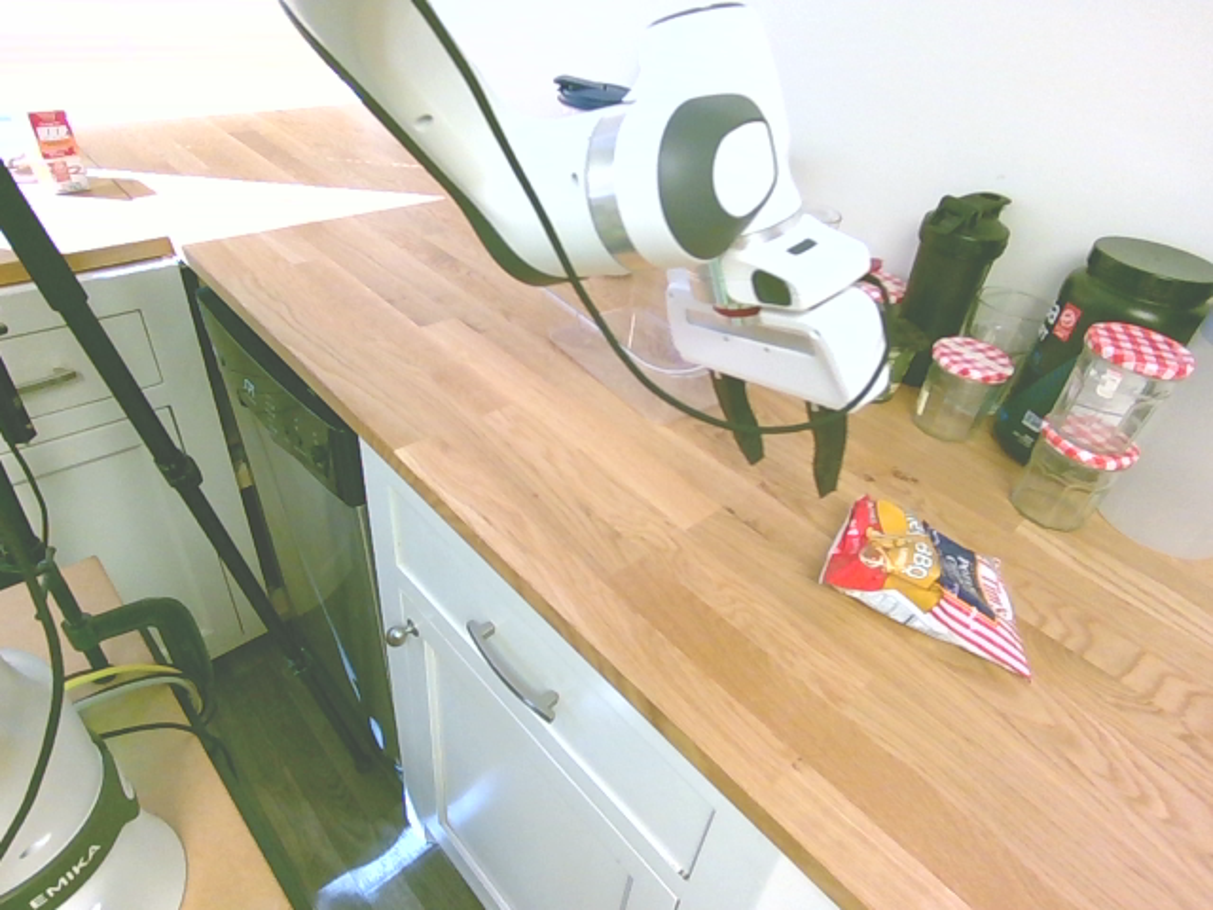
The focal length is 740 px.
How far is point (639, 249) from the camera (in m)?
0.416
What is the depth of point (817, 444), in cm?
55.3
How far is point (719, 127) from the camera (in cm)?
38.7
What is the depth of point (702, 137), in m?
0.382
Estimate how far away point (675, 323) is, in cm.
62.2
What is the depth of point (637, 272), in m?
0.447
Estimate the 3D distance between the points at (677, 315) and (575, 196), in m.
0.214
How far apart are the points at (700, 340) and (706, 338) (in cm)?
0.9
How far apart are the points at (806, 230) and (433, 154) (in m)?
0.246
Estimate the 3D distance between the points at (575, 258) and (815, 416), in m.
0.214
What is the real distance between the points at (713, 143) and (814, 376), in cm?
18.3
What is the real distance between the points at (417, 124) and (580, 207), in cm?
9.5
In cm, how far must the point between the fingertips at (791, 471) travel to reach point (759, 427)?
4.9
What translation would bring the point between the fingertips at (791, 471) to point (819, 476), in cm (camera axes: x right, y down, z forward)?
0.9, 0.3, -5.1
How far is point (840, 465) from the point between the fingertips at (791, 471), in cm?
5.5
